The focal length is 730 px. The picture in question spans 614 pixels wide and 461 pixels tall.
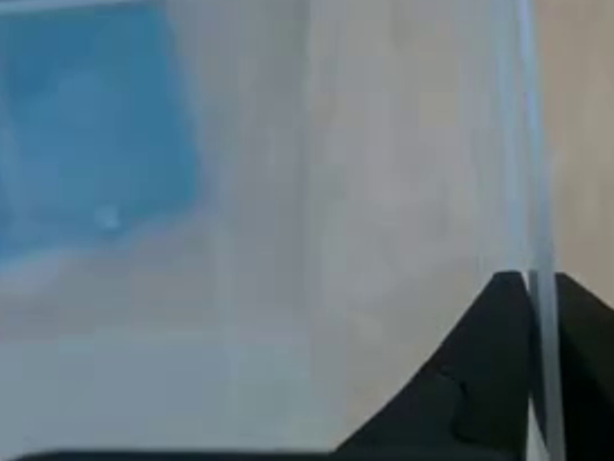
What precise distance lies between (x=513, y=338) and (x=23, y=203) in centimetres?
23.6

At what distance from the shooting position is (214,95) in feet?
0.876

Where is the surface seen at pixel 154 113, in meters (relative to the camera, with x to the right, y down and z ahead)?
(-0.052, -0.042, 0.271)

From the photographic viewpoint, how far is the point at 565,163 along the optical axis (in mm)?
356

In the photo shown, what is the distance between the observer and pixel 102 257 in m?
0.274

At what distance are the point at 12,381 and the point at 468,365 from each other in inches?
9.25

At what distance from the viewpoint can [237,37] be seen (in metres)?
0.265

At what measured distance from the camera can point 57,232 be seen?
10.95 inches

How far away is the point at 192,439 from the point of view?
25.8 centimetres

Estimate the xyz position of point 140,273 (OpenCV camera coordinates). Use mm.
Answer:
(-55, 14, 270)

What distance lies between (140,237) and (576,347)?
0.213m

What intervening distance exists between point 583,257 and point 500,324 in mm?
293

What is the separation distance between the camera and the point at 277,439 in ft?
0.833

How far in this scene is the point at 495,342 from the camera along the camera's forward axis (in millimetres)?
78

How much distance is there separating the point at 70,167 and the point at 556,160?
0.734 feet

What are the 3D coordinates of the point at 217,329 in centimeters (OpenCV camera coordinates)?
(-2.9, 3.3, 26.3)

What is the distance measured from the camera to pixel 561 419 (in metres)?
0.083
